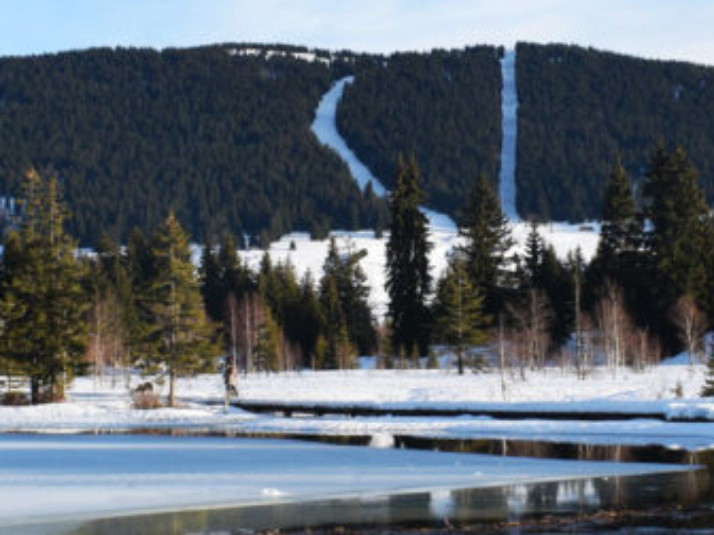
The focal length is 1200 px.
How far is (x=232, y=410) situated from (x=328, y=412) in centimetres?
597

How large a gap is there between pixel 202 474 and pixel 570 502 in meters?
7.92

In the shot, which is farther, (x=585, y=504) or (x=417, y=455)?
(x=417, y=455)

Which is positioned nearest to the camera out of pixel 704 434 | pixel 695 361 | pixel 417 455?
pixel 417 455

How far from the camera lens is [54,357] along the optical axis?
184 ft

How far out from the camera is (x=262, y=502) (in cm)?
1922

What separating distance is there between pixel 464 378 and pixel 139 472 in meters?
40.2

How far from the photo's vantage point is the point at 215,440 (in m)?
34.7

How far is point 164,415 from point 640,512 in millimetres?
34573

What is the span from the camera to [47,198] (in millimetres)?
61589

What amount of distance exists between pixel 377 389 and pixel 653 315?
87.3 feet

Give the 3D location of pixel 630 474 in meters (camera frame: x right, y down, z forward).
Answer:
(5.28, 4.01, 22.95)

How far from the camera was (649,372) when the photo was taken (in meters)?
63.5

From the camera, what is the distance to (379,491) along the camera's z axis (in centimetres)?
2031

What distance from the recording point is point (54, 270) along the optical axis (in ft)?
188

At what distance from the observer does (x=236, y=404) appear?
181ft

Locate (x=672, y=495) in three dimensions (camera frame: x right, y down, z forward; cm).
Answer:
(511, 370, 1917)

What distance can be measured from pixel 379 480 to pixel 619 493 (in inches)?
178

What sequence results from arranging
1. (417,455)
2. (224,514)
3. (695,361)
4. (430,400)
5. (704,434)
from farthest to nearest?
(695,361) → (430,400) → (704,434) → (417,455) → (224,514)

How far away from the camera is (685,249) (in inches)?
3112

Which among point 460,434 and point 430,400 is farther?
point 430,400

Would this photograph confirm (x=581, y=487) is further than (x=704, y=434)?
No

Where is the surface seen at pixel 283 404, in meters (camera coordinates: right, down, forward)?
(-3.15, 5.92, 51.95)
